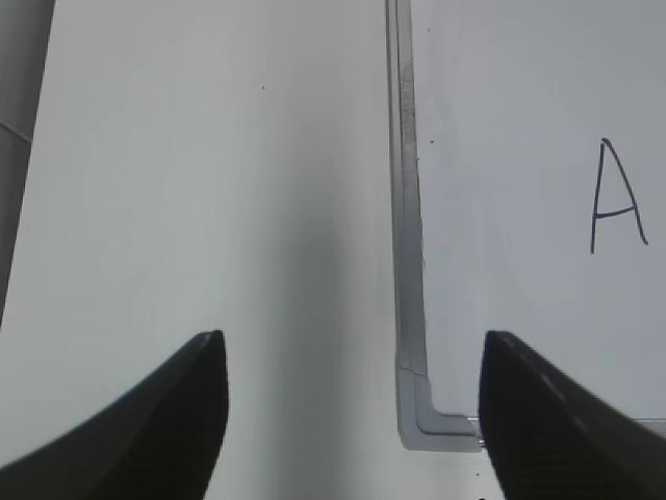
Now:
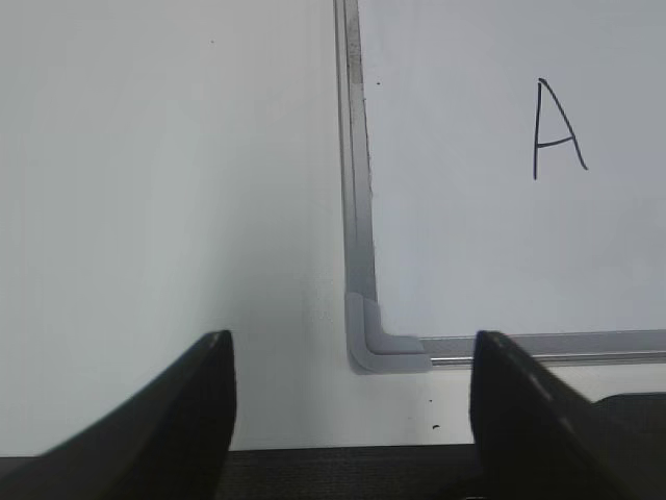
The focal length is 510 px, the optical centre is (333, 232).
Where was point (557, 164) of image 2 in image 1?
[615, 236]
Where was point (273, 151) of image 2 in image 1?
[325, 214]
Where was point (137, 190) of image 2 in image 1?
[196, 252]
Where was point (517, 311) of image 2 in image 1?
hidden
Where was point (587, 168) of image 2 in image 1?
[647, 242]
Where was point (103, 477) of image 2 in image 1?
on the gripper
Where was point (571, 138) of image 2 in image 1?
[633, 208]
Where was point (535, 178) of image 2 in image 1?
[591, 252]
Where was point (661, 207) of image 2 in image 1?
out of view
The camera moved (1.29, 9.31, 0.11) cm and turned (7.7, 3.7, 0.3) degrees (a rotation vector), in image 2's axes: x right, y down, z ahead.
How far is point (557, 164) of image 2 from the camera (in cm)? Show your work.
In image 1: (615, 236)
Lens distortion: small
With the camera's turn undone = (615, 236) rotated by (-7.7, -3.7, -0.3) degrees = (576, 302)
Disparity in y = 302 - 164 = 138 px
Pixels from centre = 302 - 232 = 70 px
Depth = (focal length * move down - pixels from centre * move ahead) / disparity = (510 * 9.31 - 70 * 0.11) / 138 = (4748.1 - 7.7) / 138 = 4740.4 / 138 = 34.4 cm
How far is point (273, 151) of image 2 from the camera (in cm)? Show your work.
In image 1: (325, 214)
Lens distortion: small
With the camera's turn undone = (325, 214) rotated by (-7.7, -3.7, -0.3) degrees = (292, 283)
Disparity in y = 283 - 151 = 132 px
Pixels from centre = 283 - 232 = 51 px
Depth = (focal length * move down - pixels from centre * move ahead) / disparity = (510 * 9.31 - 51 * 0.11) / 132 = (4748.1 - 5.61) / 132 = 4742.49 / 132 = 35.9 cm
